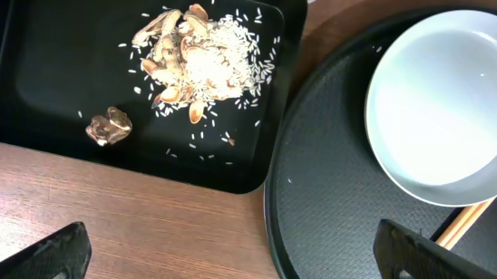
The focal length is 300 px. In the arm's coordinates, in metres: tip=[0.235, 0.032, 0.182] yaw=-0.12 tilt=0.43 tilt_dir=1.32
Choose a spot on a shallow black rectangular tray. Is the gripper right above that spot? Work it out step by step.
Shallow black rectangular tray: pixel (37, 63)
Spot straight below the gripper: (221, 163)
Gap right in the picture ~ -0.170 m
Gap up in the picture ~ 0.092 m
Picture right, in the arm's axes = (cos(yaw), sin(yaw)) = (cos(-0.12), sin(-0.12)) = (0.993, -0.120)
Picture up, in the arm's axes = (-sin(yaw), cos(yaw)) = (0.120, 0.993)
Move = gap right * picture right + gap up * picture up = -0.170 * (0.993, -0.120) + 0.092 * (0.120, 0.993) = (-0.158, 0.112) m
New position = tip + move = (0.235, 0.032) + (-0.158, 0.112) = (0.077, 0.144) m
Length of the move = sqrt((-0.158)**2 + 0.112**2) = 0.194 m
Lined up (within 0.02 m)? 0.194 >= 0.02, so no
